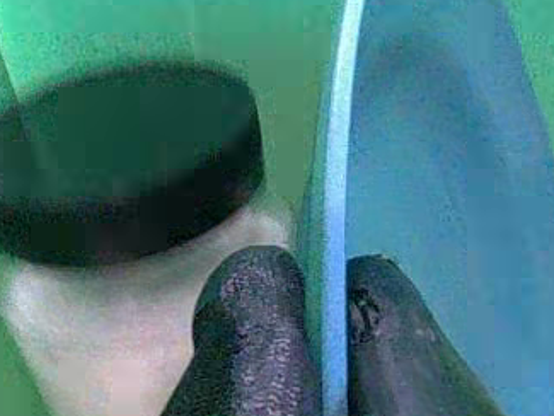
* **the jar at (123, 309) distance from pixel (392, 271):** 6.2 inches
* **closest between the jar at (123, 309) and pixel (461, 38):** pixel (461, 38)
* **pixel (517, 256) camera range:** 9.2 inches
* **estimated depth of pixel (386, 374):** 2.6 inches
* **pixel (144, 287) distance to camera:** 8.7 inches
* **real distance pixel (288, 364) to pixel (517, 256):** 7.3 inches
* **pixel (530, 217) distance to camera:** 9.2 inches
